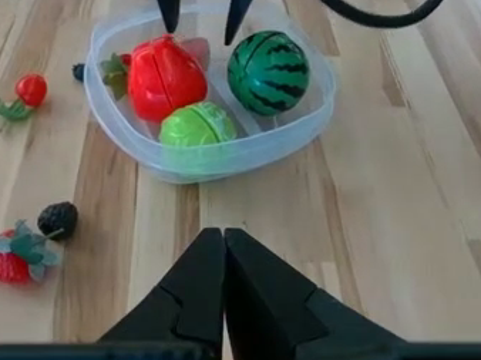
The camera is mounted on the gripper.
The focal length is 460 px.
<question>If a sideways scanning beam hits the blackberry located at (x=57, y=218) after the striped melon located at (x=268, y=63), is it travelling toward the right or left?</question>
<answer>left</answer>
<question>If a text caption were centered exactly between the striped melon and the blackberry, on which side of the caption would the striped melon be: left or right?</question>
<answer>right</answer>
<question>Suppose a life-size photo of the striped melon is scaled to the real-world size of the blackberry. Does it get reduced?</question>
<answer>yes</answer>
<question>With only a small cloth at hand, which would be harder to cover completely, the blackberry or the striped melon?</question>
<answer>the striped melon</answer>
